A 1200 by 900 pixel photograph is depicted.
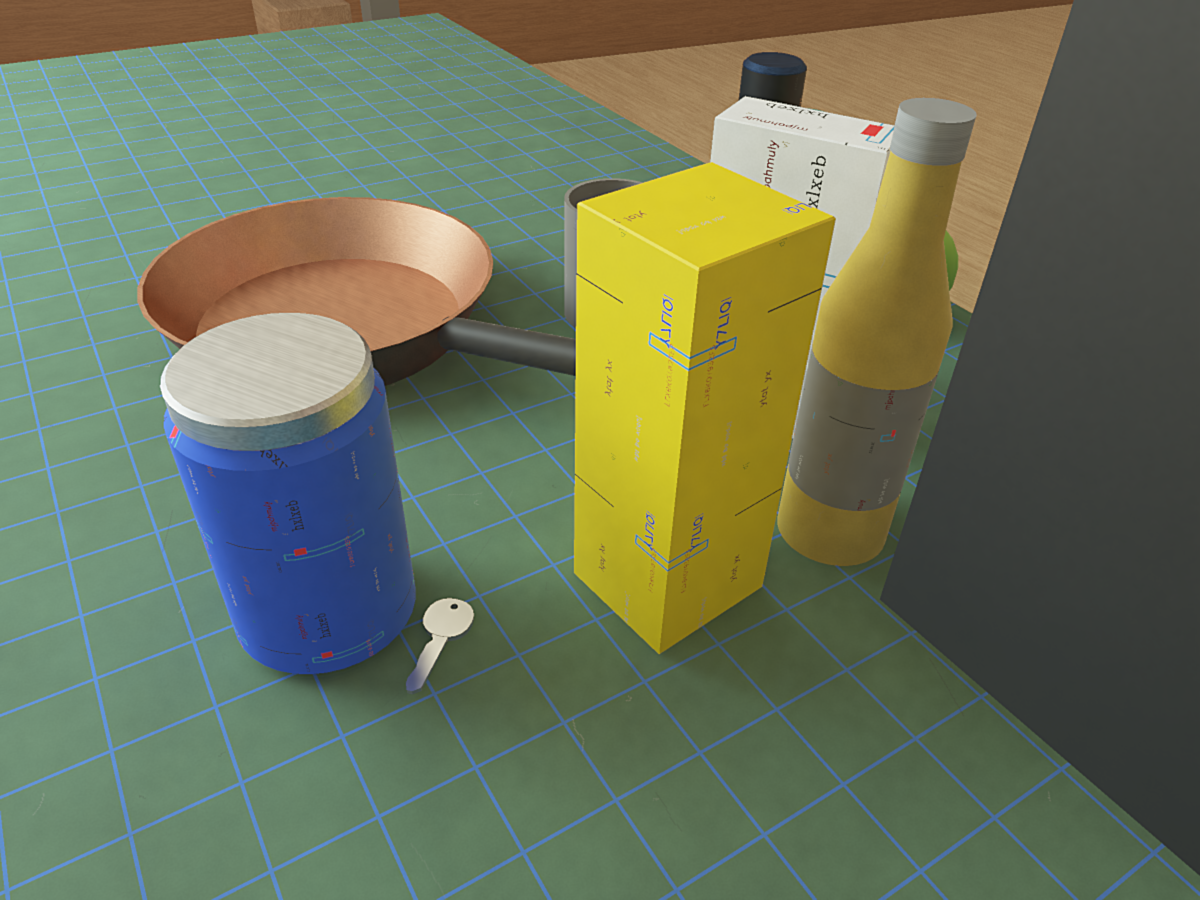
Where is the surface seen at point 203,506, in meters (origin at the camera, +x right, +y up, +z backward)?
(-0.158, -0.022, -0.360)

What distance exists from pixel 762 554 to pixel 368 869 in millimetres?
227

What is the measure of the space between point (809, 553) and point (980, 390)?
265 mm

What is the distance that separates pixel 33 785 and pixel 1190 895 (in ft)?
1.529

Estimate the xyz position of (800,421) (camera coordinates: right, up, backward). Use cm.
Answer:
(10.2, 1.4, -45.9)

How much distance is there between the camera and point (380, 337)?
64.3 centimetres

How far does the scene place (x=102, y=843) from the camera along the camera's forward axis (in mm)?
357

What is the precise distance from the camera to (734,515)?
1.351 feet

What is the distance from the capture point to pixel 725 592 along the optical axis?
447 mm

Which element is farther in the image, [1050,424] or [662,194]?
[662,194]

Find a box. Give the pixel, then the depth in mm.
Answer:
(688, 388), 338 mm

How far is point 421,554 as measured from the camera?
48.4 cm

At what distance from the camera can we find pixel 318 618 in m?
0.393

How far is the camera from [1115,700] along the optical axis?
228mm

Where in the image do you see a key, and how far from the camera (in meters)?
(441,632), 0.439 meters

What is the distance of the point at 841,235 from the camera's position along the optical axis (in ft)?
1.576

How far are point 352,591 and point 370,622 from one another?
2.5 centimetres

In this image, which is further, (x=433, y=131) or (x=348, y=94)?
(x=348, y=94)

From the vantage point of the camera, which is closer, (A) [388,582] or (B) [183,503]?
(A) [388,582]
